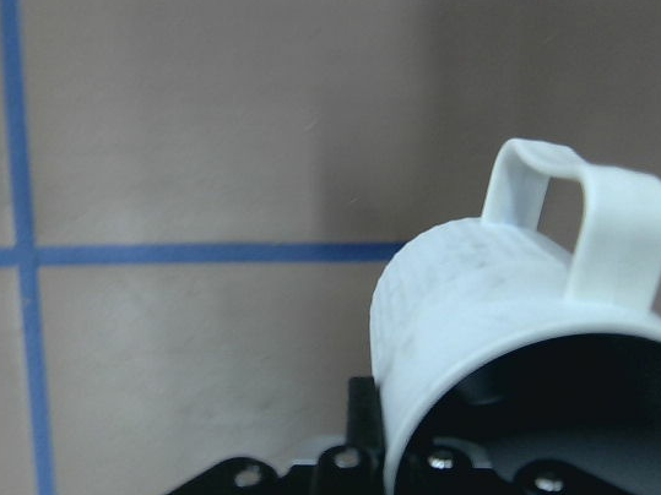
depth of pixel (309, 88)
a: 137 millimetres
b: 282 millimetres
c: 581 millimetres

b

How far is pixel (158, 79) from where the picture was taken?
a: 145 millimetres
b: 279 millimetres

b

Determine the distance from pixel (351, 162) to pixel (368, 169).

10 millimetres

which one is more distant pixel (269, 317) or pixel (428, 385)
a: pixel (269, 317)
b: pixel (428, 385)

a

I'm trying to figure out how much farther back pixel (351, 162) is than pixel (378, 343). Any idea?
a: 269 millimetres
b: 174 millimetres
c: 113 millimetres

c

